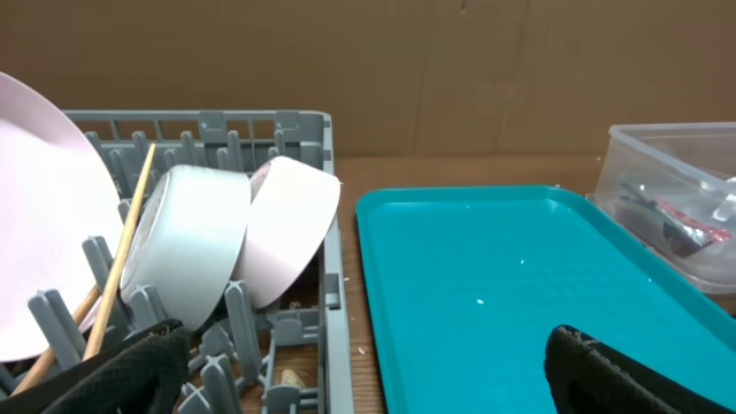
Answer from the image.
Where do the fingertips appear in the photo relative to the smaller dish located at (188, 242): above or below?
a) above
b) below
b)
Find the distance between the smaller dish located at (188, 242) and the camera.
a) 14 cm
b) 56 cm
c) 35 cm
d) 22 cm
d)
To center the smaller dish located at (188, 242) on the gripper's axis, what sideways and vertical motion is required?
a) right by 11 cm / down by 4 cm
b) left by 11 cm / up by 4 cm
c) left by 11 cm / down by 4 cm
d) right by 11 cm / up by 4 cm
c)
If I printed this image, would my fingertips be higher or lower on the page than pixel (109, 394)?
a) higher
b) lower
a)
